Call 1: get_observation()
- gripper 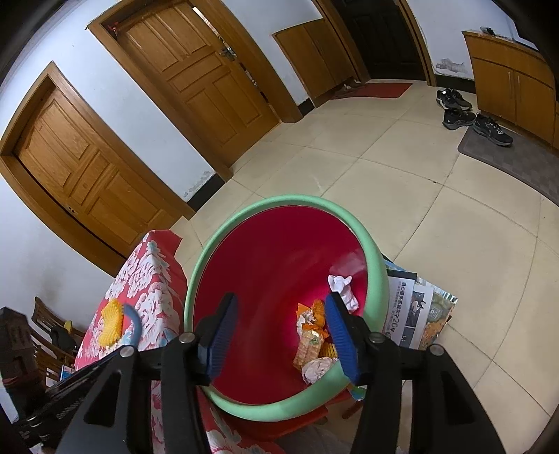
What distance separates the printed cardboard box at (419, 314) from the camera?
Approximately 0.31 m
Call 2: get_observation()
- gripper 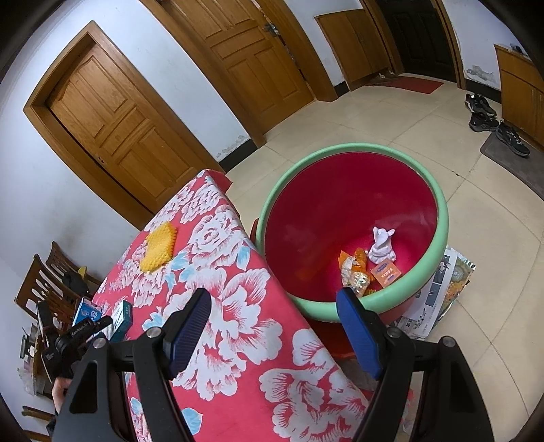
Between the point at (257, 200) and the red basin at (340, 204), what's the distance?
Approximately 0.98 m
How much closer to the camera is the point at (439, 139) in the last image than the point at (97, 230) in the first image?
0.67 m
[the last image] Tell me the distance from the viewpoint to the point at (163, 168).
Approximately 1.71 m
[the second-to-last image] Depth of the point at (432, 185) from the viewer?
Approximately 0.73 m
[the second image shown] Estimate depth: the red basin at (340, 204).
Approximately 0.36 m
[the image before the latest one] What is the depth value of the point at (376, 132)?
Approximately 1.12 m
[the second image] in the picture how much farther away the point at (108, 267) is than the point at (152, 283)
Approximately 1.46 m
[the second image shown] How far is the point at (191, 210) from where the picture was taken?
Approximately 0.37 m
